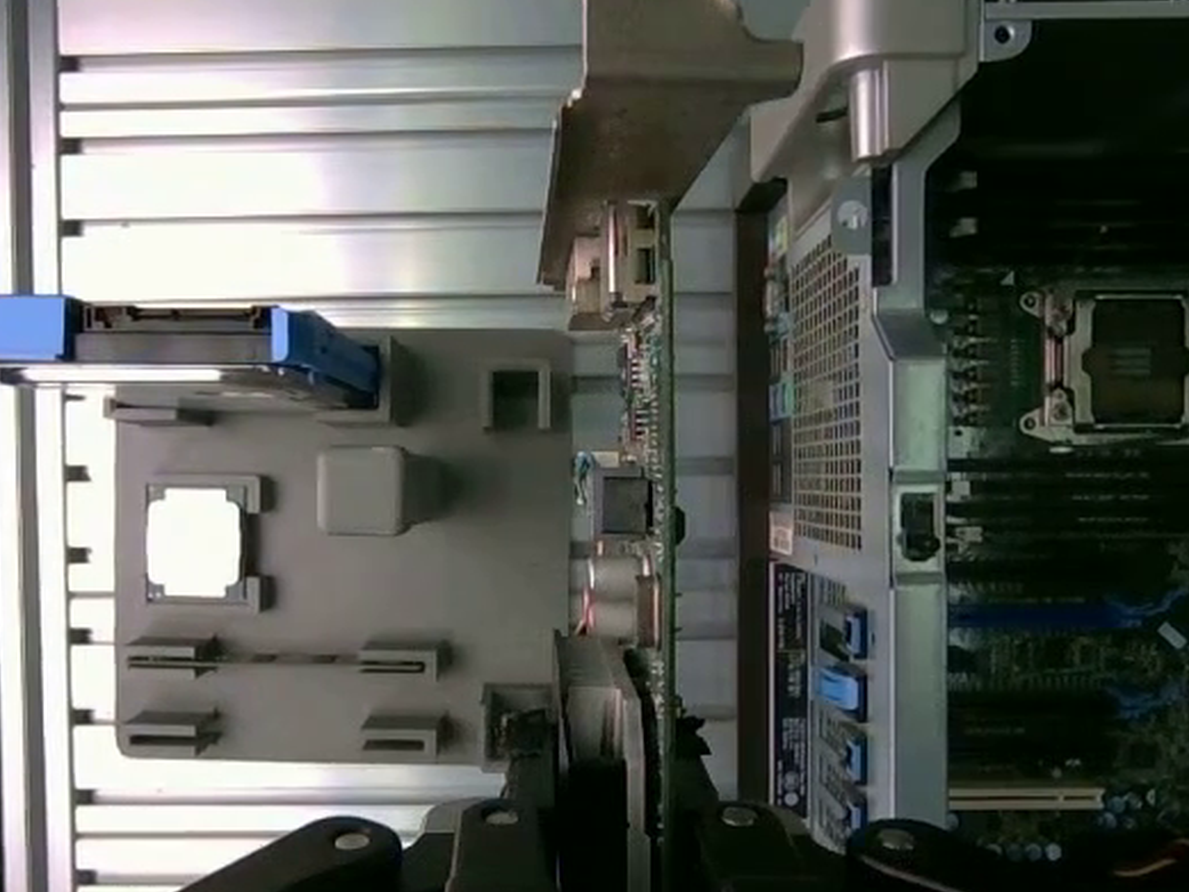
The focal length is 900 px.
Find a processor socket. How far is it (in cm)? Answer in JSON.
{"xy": [1135, 361], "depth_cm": 40.3}
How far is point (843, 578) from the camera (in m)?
0.306
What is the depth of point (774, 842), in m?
0.105
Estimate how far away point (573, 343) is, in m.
0.429
